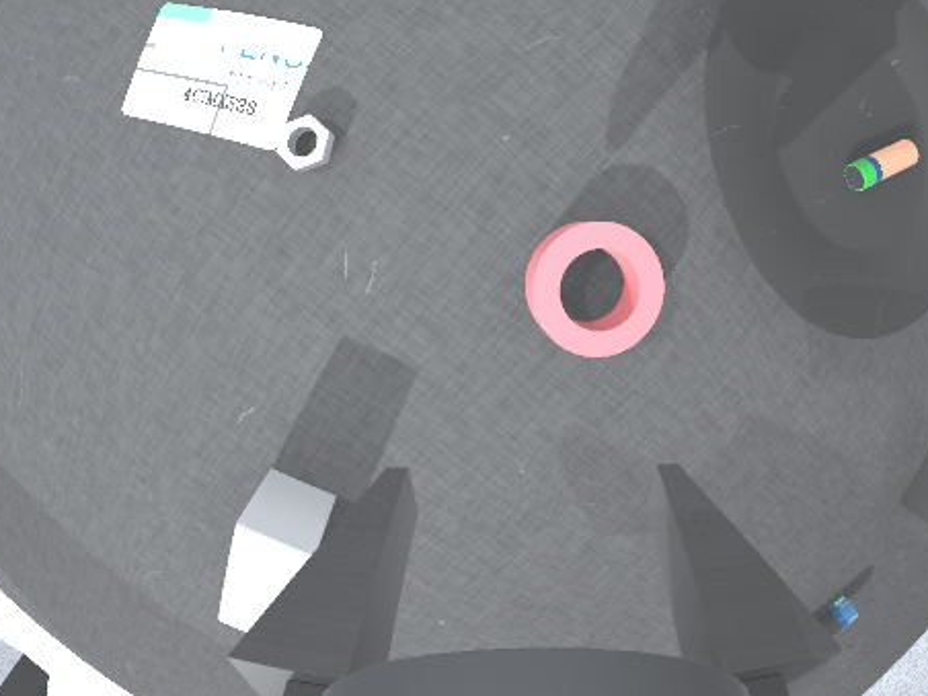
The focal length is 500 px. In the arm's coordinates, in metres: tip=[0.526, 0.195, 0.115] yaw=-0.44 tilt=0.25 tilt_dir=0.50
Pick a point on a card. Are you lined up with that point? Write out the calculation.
Card: pixel (222, 72)
Spot straight below the gripper: (500, 386)
Error right in the image ≈ -0.114 m
Error up in the image ≈ 0.142 m
Image right, in the arm's axes = (cos(yaw), sin(yaw)) = (cos(-0.44), sin(-0.44)) = (0.905, -0.426)
Image up, in the arm's axes = (-sin(yaw), cos(yaw)) = (0.426, 0.905)
Move = error right × image right + error up × image up = -0.114 × (0.905, -0.426) + 0.142 × (0.426, 0.905) = (-0.043, 0.177) m
New position = tip + move = (0.526, 0.195) + (-0.043, 0.177) = (0.483, 0.372) m
Length of the move = √((-0.043)² + 0.177²) = 0.182 m
Lined up (within 0.02 m)? 0.182 ≥ 0.02, so no
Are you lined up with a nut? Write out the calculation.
Nut: pixel (292, 138)
Spot straight below the gripper: (500, 386)
Error right in the image ≈ -0.080 m
Error up in the image ≈ 0.106 m
Image right, in the arm's axes = (cos(yaw), sin(yaw)) = (cos(-0.44), sin(-0.44)) = (0.905, -0.426)
Image up, in the arm's axes = (-sin(yaw), cos(yaw)) = (0.426, 0.905)
Move = error right × image right + error up × image up = -0.080 × (0.905, -0.426) + 0.106 × (0.426, 0.905) = (-0.027, 0.130) m
New position = tip + move = (0.526, 0.195) + (-0.027, 0.130) = (0.499, 0.325) m
Length of the move = √((-0.027)² + 0.130²) = 0.133 m
Lined up (within 0.02 m)? 0.133 ≥ 0.02, so no
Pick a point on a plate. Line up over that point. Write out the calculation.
Plate: pixel (822, 118)
Spot straight below the gripper: (500, 386)
Error right in the image ≈ 0.158 m
Error up in the image ≈ 0.125 m
Image right, in the arm's axes = (cos(yaw), sin(yaw)) = (cos(-0.44), sin(-0.44)) = (0.905, -0.426)
Image up, in the arm's axes = (-sin(yaw), cos(yaw)) = (0.426, 0.905)
Move = error right × image right + error up × image up = 0.158 × (0.905, -0.426) + 0.125 × (0.426, 0.905) = (0.196, 0.046) m
New position = tip + move = (0.526, 0.195) + (0.196, 0.046) = (0.722, 0.241) m
Length of the move = √(0.196² + 0.046²) = 0.201 m
Lined up to begin with (within 0.02 m)? 0.201 ≥ 0.02, so no
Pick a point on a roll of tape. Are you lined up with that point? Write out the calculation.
Roll of tape: pixel (629, 306)
Spot straight below the gripper: (500, 386)
Error right in the image ≈ 0.051 m
Error up in the image ≈ 0.034 m
Image right, in the arm's axes = (cos(yaw), sin(yaw)) = (cos(-0.44), sin(-0.44)) = (0.905, -0.426)
Image up, in the arm's axes = (-sin(yaw), cos(yaw)) = (0.426, 0.905)
Move = error right × image right + error up × image up = 0.051 × (0.905, -0.426) + 0.034 × (0.426, 0.905) = (0.061, 0.009) m
New position = tip + move = (0.526, 0.195) + (0.061, 0.009) = (0.587, 0.204) m
Length of the move = √(0.061² + 0.009²) = 0.062 m
Lined up (within 0.02 m)? 0.062 ≥ 0.02, so no
